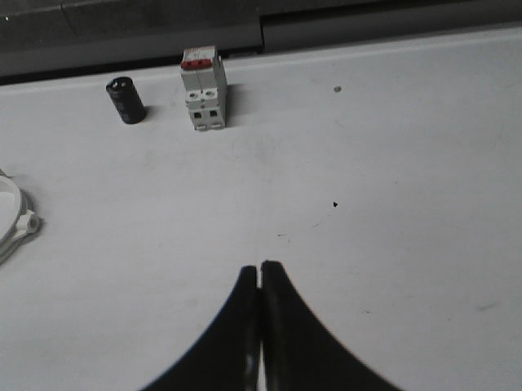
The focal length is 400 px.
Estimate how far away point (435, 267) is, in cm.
31.3
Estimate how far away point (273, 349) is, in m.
0.081
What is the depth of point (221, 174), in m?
0.406
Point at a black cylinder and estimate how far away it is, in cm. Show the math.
Position in the image: (122, 91)
Opposite edges: (115, 106), (138, 95)
Size in the image = √((138 − 115)² + (106 − 95)²) = 25 px
Actual size ≈ 2.8 cm
Depth = focal length × actual size ÷ size in the image = 400 × 2.8 ÷ 25 = 44.8 cm
